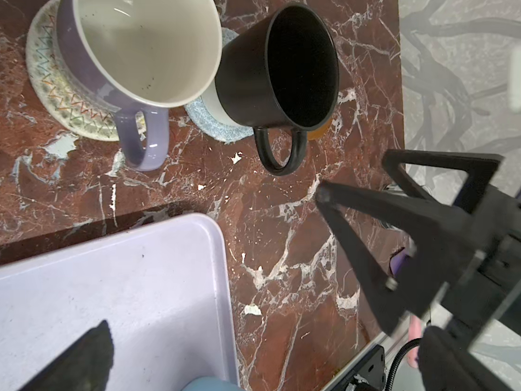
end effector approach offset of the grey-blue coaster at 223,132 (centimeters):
23
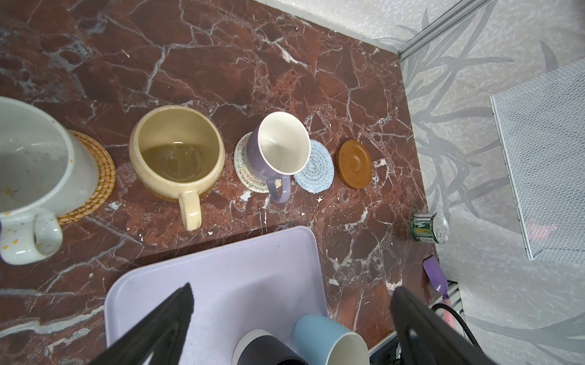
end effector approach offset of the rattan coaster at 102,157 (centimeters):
18
